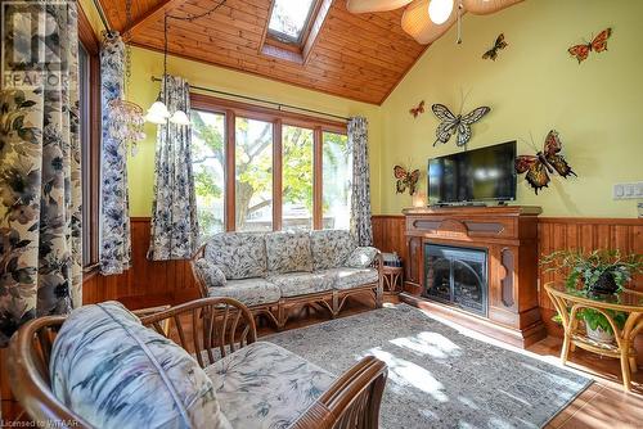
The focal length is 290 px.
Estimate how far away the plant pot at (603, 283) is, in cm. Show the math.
Opposite edges: (592, 287), (618, 287)
Real span ≈ 18.3 cm
Span in pixels = 618 - 592 = 26 px
Distance from the camera = focal length · real span / span in pixels = 290 · 18.3 / 26 = 204.1 cm
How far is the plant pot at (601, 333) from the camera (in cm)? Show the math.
Opposite edges: (585, 329), (614, 340)
Real span ≈ 22.2 cm
Span in pixels = √((614 - 585)² + (340 - 329)²) = 31 px
Distance from the camera = focal length · real span / span in pixels = 290 · 22.2 / 31 = 207.7 cm
